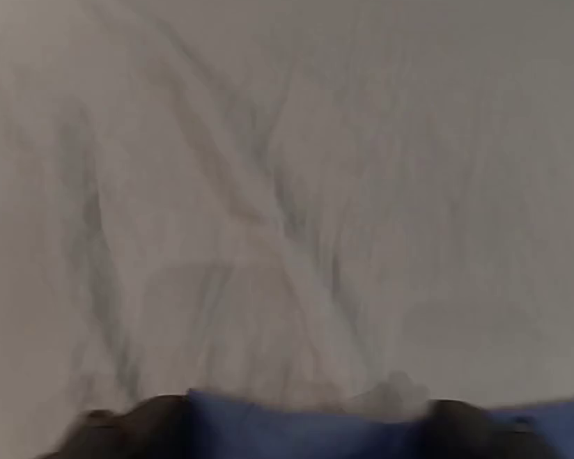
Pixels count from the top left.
> Give me the depth of pixel 523,17. Report lengths in m. Number only.
0.261
> what is distance of pixel 573,271 to the camera
Report lengths in m. Number only.
0.139
> Okay, how far behind pixel 17,389 does pixel 509,74 sit? Report lengths in m. Number only.
0.102
